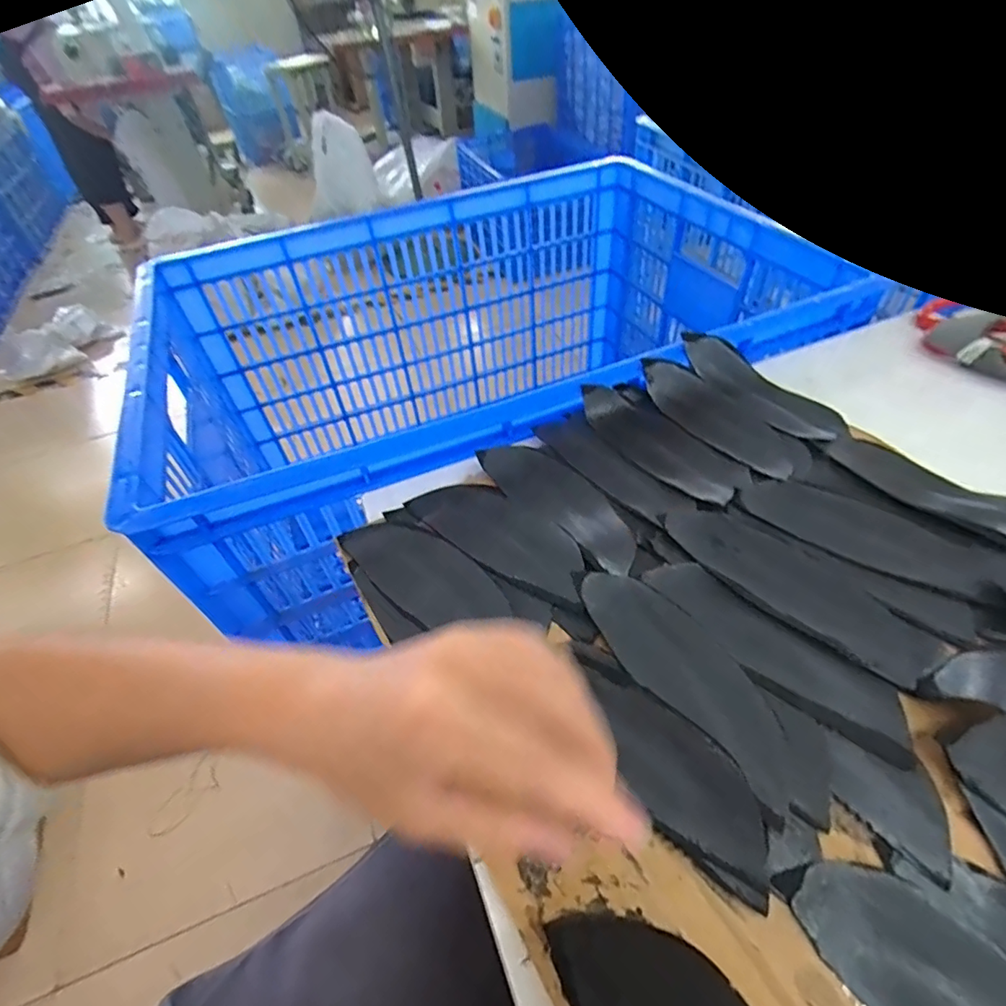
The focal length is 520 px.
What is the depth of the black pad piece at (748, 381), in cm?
40.0
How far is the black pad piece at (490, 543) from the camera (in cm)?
33.4
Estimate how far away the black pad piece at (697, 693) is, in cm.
26.0
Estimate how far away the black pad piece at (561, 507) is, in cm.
34.3
